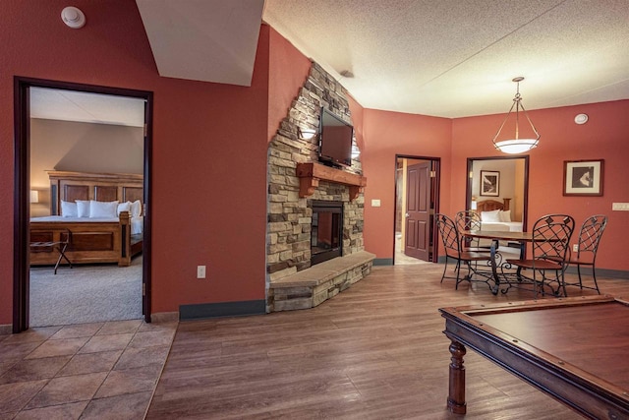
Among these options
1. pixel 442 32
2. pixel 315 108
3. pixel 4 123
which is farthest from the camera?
pixel 315 108

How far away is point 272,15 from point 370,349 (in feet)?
9.73

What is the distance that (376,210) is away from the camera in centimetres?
529

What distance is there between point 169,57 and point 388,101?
11.7 feet

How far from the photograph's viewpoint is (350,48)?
333 centimetres

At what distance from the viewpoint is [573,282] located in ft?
14.3

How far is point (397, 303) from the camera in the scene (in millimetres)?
3324

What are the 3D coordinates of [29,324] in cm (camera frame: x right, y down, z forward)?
(-243, 97, 258)

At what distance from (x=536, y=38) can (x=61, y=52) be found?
4.32 m

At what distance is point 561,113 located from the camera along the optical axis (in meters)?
5.05

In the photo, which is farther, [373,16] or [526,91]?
[526,91]

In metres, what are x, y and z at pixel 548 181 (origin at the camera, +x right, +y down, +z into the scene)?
(4.02, -0.49, 5.18)

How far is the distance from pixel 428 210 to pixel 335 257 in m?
2.63

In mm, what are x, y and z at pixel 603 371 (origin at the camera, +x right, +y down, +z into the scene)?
(944, 526, 987)

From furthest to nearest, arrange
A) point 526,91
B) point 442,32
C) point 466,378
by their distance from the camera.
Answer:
1. point 526,91
2. point 442,32
3. point 466,378

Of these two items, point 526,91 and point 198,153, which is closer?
point 198,153

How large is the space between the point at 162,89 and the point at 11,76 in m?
1.07

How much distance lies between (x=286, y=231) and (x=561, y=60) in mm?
3708

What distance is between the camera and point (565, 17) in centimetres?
269

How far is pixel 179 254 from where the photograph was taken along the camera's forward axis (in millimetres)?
2699

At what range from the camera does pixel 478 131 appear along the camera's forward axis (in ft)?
18.4

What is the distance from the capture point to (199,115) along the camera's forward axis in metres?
2.71
